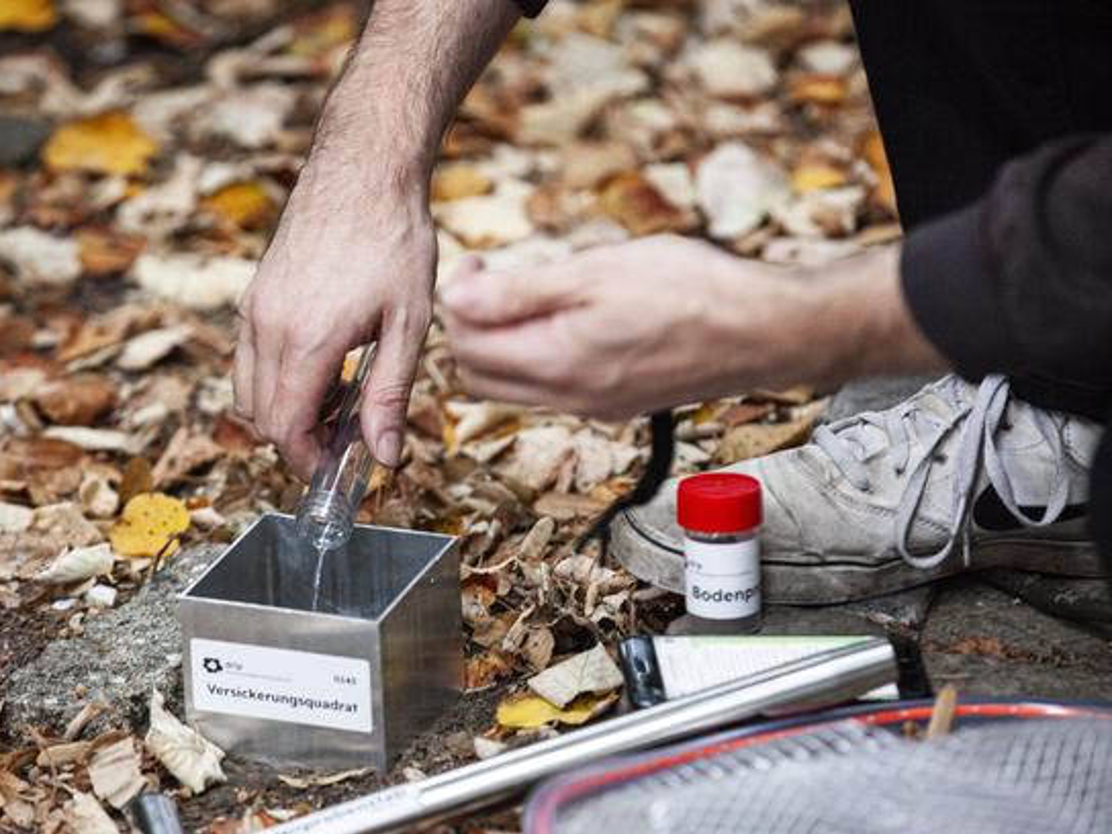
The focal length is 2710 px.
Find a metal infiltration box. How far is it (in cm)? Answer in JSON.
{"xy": [323, 644], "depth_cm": 124.3}
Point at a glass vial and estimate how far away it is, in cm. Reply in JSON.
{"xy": [340, 469], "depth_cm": 131.1}
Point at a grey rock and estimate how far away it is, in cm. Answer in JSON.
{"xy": [113, 655], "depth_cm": 137.3}
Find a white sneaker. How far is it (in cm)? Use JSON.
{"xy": [906, 499], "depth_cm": 137.2}
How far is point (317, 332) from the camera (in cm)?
126.7
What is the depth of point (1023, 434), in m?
1.371
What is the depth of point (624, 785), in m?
1.123
